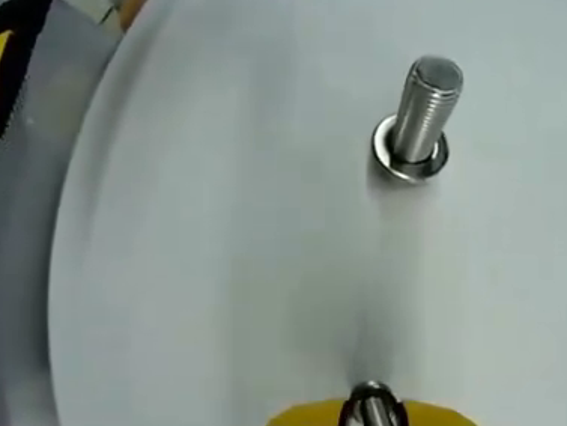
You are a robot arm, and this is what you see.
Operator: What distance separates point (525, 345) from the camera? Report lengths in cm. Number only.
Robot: 11.0
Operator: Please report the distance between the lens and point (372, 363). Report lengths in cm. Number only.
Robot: 12.4
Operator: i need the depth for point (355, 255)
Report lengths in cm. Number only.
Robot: 14.0
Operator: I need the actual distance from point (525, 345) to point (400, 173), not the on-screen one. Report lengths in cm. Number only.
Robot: 10.4
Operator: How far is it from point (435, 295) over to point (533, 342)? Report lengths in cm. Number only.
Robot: 5.9
